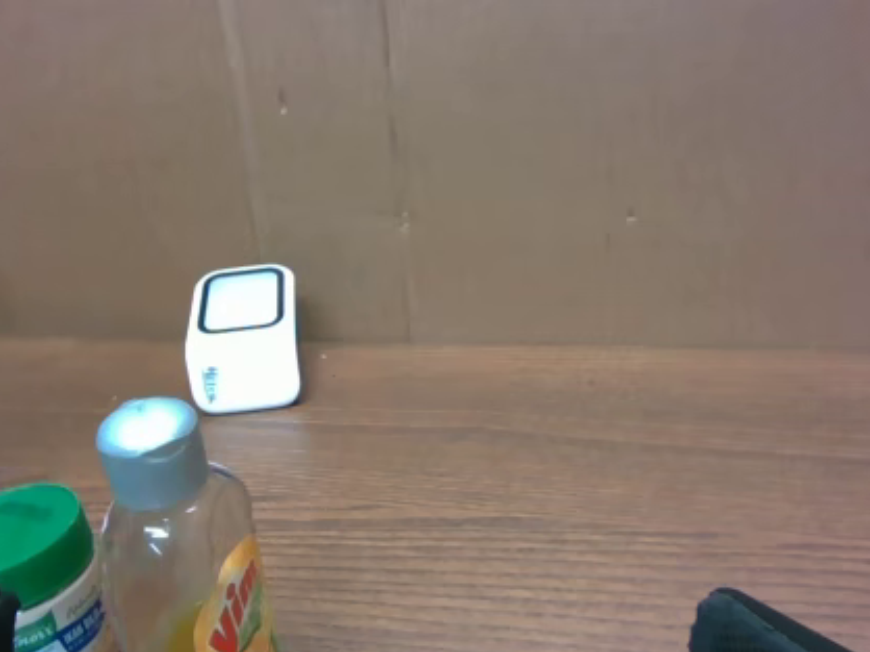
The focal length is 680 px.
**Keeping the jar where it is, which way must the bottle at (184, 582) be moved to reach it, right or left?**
left

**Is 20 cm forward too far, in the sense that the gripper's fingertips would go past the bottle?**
yes

